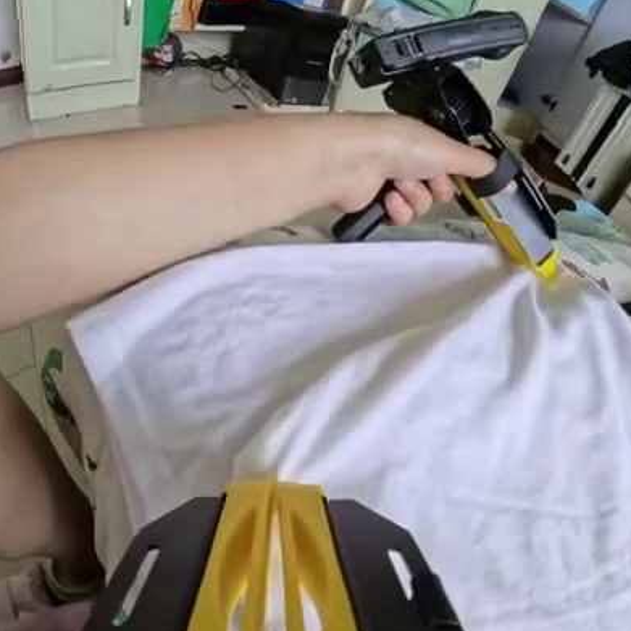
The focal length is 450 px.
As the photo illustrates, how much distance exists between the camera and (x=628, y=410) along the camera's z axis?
0.31 m

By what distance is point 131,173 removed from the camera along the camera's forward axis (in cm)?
21.6

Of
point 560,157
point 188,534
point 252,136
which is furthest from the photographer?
point 560,157

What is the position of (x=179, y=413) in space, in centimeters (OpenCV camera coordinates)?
(-6.6, 4.5, 21.3)

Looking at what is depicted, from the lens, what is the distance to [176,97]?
1940 mm

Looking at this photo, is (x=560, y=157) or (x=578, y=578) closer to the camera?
(x=578, y=578)

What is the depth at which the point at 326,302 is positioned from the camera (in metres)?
0.28

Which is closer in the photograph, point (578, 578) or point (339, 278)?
point (578, 578)

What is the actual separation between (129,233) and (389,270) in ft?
0.58

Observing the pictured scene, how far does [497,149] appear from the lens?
350mm

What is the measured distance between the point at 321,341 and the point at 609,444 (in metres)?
0.21

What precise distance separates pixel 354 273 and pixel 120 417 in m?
0.18

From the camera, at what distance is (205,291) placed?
27.0 centimetres

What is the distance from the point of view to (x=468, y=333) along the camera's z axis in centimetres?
29.6

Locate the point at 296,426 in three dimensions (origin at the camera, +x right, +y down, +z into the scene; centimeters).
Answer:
(-0.9, 5.1, 21.0)

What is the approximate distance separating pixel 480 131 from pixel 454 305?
14.6cm

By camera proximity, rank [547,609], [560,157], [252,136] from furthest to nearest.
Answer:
[560,157]
[252,136]
[547,609]

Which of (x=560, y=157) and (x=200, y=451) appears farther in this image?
(x=560, y=157)

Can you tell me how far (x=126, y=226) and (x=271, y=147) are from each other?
9.0 centimetres

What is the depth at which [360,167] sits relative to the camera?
0.969 ft

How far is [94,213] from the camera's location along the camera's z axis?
0.21 metres

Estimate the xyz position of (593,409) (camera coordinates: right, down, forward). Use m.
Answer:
(0.199, 0.051, 0.293)

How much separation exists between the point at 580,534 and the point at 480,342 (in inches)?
5.28
